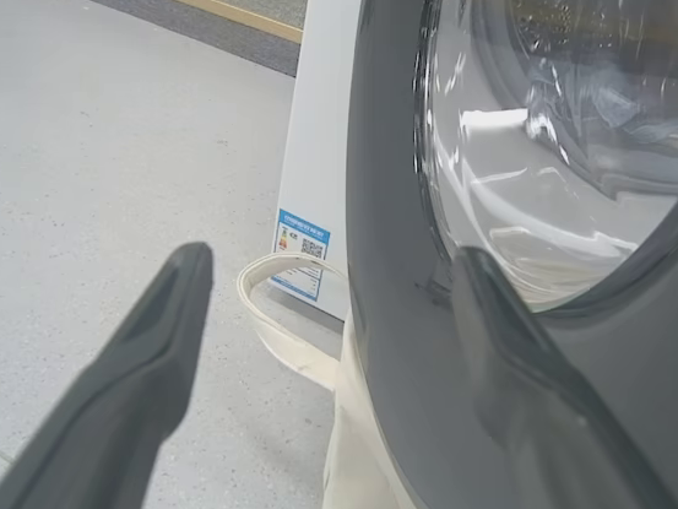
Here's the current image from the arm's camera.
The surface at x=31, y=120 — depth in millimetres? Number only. 1066
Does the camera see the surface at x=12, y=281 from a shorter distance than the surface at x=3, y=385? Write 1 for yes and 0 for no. 0
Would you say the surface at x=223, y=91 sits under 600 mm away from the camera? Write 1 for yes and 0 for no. 0
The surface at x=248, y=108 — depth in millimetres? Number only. 1258
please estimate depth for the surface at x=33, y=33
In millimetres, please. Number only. 1376
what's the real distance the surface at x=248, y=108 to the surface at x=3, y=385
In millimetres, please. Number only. 784
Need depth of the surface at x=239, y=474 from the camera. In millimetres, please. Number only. 604
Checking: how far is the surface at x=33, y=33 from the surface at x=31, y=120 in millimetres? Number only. 445
